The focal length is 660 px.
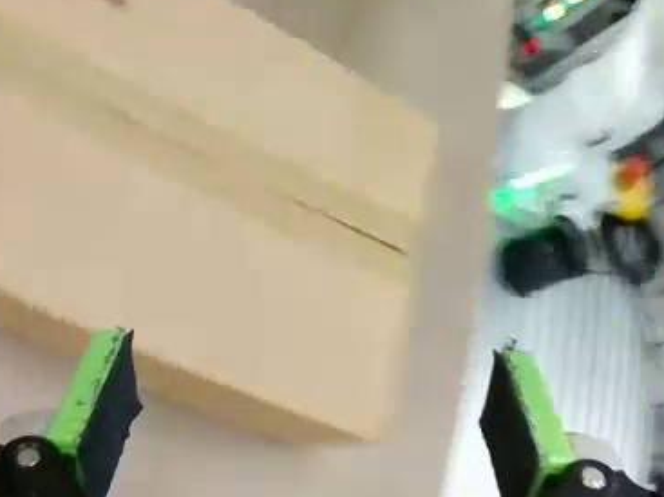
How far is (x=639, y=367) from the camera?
92.3cm

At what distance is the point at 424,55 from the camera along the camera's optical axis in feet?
2.212

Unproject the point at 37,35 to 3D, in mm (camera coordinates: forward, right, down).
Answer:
(355, -178, -128)

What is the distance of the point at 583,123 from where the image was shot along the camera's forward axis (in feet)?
2.454

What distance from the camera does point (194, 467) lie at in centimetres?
43.5

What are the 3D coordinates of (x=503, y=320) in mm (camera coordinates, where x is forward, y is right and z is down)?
(815, 219, 93)

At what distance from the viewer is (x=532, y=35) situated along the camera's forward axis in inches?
81.59

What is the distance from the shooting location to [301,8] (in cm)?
60.8

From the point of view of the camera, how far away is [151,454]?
422 mm

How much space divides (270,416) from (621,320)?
707mm

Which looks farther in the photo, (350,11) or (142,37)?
(350,11)

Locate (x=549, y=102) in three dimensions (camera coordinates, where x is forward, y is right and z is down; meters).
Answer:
(0.792, 0.279, -0.180)

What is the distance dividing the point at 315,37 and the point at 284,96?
0.199m

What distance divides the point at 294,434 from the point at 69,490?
1.168 ft

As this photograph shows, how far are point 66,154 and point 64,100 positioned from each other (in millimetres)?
35

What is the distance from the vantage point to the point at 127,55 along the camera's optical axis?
38.4 centimetres

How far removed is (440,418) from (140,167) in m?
0.334

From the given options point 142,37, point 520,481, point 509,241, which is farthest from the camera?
point 509,241

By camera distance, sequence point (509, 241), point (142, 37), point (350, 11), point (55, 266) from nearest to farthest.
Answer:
point (55, 266) < point (142, 37) < point (350, 11) < point (509, 241)

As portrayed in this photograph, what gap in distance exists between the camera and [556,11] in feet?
6.880

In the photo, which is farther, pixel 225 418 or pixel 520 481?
pixel 225 418

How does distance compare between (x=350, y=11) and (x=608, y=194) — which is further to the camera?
(x=608, y=194)

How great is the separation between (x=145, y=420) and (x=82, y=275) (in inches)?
5.52
